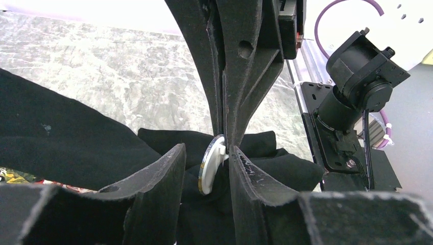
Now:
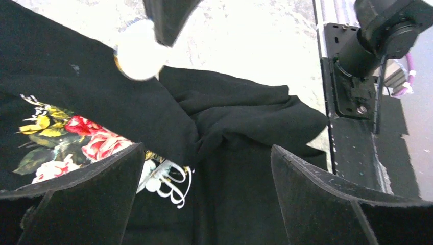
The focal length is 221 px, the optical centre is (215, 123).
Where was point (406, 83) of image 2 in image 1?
[386, 135]
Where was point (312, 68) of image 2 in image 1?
[295, 123]
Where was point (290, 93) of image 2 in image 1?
[277, 146]
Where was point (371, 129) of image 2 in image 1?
[364, 184]
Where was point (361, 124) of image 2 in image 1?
[352, 178]
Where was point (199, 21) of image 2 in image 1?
[182, 81]
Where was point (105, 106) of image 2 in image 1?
[74, 170]
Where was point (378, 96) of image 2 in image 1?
[366, 149]
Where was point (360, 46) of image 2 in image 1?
[338, 102]
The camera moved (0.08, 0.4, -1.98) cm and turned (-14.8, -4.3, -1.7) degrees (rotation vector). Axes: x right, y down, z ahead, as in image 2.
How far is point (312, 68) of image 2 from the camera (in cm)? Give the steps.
Match in image 1: (295, 123)
Lens distortion: small
Without the rotation = (295, 123) rotated by (14.8, 4.3, 1.7) degrees = (318, 66)
Parallax in x = 318 - 312 = 6 px, too small to triangulate
Estimated depth ~ 38.3 cm
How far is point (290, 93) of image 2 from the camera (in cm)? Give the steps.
Match in image 1: (277, 146)
Lens distortion: small
Without the rotation = (277, 146) rotated by (14.8, 4.3, 1.7) degrees = (296, 91)
Parallax in x = 296 - 290 = 6 px, too small to triangulate
Estimated depth ~ 35.7 cm
